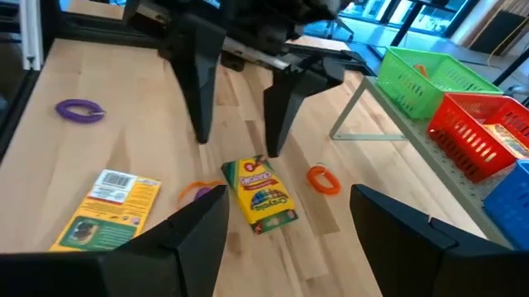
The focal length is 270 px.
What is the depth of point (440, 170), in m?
0.315
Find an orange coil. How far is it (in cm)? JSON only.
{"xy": [318, 170], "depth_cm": 43.8}
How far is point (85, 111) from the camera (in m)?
0.390
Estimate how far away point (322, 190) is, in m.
0.414
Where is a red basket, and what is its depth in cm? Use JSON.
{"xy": [485, 112], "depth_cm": 37.7}
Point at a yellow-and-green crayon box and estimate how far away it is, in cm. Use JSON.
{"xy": [261, 194], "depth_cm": 36.9}
